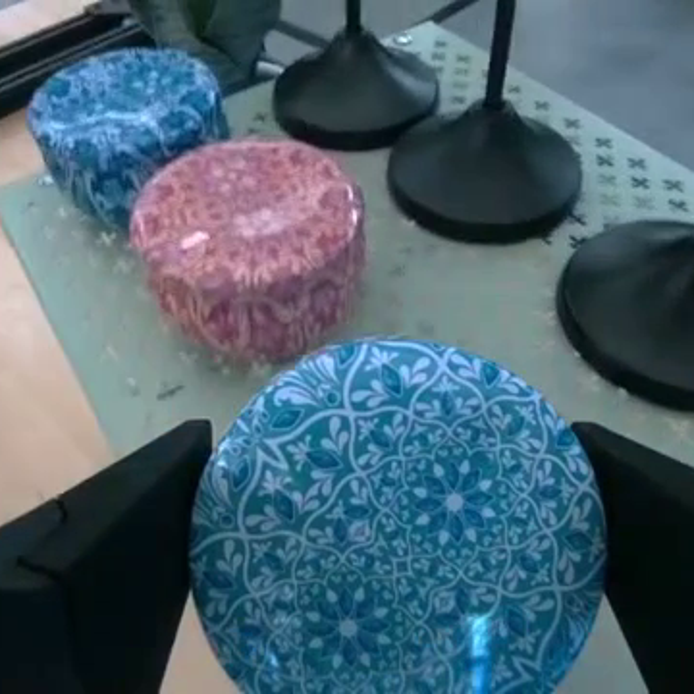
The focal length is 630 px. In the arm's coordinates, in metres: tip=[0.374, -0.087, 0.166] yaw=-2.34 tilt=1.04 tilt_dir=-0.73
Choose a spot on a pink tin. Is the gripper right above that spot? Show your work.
Pink tin: at (255, 230)
Spot straight below the gripper: (399, 449)
Error right in the image ≈ -0.032 m
Error up in the image ≈ 0.065 m
Image right, in the arm's axes = (cos(yaw), sin(yaw)) = (cos(-2.34), sin(-2.34)) = (-0.696, -0.718)
Image up, in the arm's axes = (-sin(yaw), cos(yaw)) = (0.718, -0.696)
Move = error right × image right + error up × image up = -0.032 × (-0.696, -0.718) + 0.065 × (0.718, -0.696) = (0.069, -0.022) m
Goal = tip + move = (0.374, -0.087) + (0.069, -0.022) = (0.443, -0.109) m
Distance to move = √(0.069² + (-0.022)²) = 0.072 m
Lined up (within 0.02 m)? 0.072 ≥ 0.02, so no
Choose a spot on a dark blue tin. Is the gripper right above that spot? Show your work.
Dark blue tin: at (126, 118)
Spot straight below the gripper: (399, 449)
Error right in the image ≈ -0.077 m
Error up in the image ≈ 0.119 m
Image right, in the arm's axes = (cos(yaw), sin(yaw)) = (cos(-2.34), sin(-2.34)) = (-0.696, -0.718)
Image up, in the arm's axes = (-sin(yaw), cos(yaw)) = (0.718, -0.696)
Move = error right × image right + error up × image up = -0.077 × (-0.696, -0.718) + 0.119 × (0.718, -0.696) = (0.139, -0.028) m
Goal = tip + move = (0.374, -0.087) + (0.139, -0.028) = (0.513, -0.115) m
Distance to move = √(0.139² + (-0.028)²) = 0.142 m
Lined up (within 0.02 m)? 0.142 ≥ 0.02, so no
